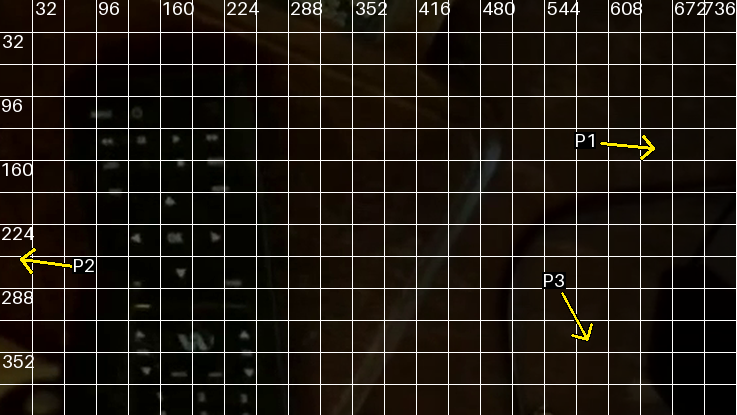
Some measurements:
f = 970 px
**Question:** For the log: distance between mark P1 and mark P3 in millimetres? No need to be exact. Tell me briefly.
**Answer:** Approximately 96mm.

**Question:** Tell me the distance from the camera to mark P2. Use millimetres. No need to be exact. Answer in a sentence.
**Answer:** The camera is 320mm from mark P2.

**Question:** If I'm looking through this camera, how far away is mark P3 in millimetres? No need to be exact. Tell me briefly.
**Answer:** Depth: 461mm.

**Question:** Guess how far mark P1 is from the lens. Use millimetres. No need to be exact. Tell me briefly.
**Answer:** 418mm from the camera.

